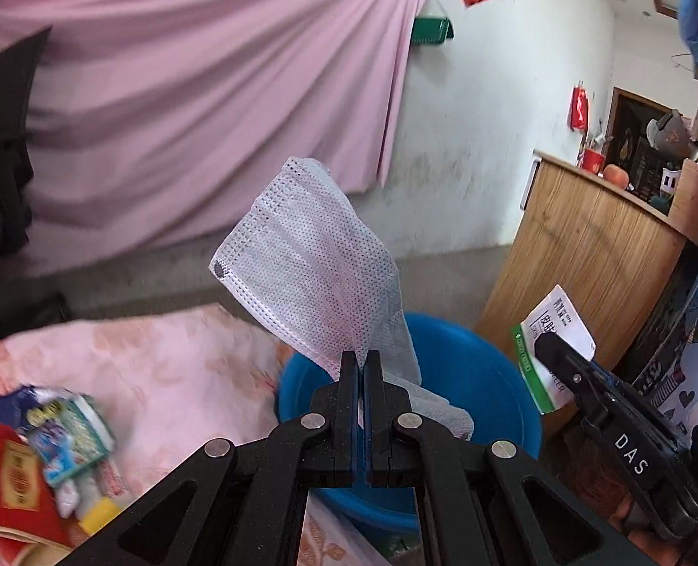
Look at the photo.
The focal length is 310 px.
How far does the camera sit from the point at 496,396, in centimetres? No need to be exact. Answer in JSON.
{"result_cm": 31}
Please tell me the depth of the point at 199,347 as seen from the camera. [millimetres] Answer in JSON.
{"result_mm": 249}
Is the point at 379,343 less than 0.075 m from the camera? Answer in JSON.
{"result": false}
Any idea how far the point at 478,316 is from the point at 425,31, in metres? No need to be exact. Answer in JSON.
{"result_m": 1.18}
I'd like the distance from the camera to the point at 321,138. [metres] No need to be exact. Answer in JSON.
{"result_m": 0.92}
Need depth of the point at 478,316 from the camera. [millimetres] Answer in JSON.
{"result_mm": 1246}
